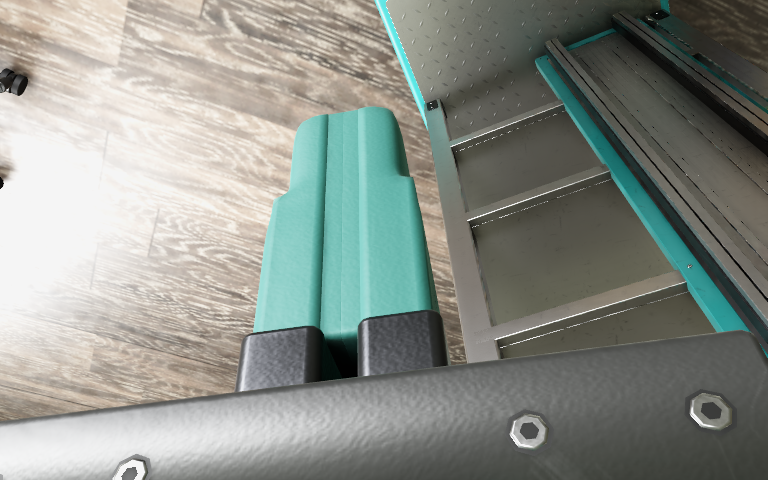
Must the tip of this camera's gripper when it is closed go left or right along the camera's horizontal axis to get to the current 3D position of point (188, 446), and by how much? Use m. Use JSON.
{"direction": "left", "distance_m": 0.017}

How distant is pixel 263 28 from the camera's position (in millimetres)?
1385

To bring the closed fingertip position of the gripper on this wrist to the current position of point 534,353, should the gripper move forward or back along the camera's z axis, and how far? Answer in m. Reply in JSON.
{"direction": "forward", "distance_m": 0.580}

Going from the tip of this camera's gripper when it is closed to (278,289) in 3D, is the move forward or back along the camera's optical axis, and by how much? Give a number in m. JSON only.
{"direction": "back", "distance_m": 0.042}

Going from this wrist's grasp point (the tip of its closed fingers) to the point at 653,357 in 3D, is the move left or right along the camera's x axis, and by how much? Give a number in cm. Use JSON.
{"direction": "right", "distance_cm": 3.3}

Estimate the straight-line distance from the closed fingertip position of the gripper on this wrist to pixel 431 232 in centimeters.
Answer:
158.3

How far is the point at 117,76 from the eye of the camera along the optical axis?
144.6cm

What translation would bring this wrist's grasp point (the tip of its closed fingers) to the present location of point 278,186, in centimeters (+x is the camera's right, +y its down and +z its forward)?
(-28.0, -13.2, 148.9)

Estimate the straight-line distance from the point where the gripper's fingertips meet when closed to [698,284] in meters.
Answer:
0.613

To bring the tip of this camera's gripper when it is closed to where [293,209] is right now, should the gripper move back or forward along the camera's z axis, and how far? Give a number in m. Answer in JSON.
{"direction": "back", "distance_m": 0.031}

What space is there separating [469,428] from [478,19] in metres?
1.286

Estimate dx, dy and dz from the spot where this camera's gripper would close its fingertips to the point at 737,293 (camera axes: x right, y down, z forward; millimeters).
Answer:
(349, 65, 453)

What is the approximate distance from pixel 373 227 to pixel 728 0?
1585 mm

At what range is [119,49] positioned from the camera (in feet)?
4.624

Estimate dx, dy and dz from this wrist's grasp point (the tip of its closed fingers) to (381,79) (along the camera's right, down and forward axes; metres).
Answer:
(-0.001, -0.377, 1.325)

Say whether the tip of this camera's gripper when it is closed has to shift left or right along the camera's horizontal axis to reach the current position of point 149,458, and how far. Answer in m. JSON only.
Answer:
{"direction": "left", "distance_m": 0.021}

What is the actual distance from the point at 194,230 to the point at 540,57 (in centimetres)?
103.1

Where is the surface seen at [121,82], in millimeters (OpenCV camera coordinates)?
(-637, -382, 1454)

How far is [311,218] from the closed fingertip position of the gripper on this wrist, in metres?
0.036

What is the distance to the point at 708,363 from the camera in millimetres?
63
